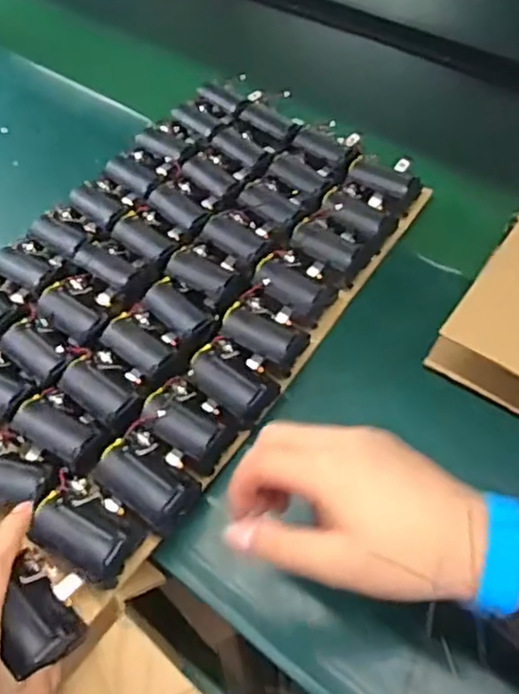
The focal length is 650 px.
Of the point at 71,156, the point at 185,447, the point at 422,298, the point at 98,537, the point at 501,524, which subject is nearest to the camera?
the point at 501,524

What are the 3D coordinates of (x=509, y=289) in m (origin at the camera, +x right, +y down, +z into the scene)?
(0.242, -0.060, 0.631)

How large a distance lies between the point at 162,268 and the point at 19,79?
39.8cm

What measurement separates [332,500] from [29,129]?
2.023 ft

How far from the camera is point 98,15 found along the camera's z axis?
1.08 m

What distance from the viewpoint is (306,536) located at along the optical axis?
1.197ft

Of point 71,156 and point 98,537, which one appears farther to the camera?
point 71,156

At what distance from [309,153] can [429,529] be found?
0.42m

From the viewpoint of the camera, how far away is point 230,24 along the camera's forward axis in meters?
1.12

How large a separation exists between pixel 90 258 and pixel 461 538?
0.39 m

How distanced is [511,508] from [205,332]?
271 mm

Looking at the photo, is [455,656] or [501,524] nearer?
[501,524]

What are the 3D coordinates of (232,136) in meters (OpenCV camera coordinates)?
(-0.029, -0.226, 0.665)

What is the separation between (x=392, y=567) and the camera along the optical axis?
1.152ft

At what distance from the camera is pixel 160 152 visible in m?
0.67

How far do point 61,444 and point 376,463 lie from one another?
0.796 feet

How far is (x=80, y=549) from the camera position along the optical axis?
445 mm

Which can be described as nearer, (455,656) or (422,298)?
(455,656)

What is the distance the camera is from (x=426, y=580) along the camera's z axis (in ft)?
1.14

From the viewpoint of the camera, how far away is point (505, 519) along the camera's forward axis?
35.8 cm

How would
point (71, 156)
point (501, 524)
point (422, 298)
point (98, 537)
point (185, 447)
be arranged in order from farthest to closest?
point (71, 156), point (422, 298), point (185, 447), point (98, 537), point (501, 524)

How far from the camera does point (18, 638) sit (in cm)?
41.6

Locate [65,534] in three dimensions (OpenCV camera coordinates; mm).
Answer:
(-130, 120, 452)
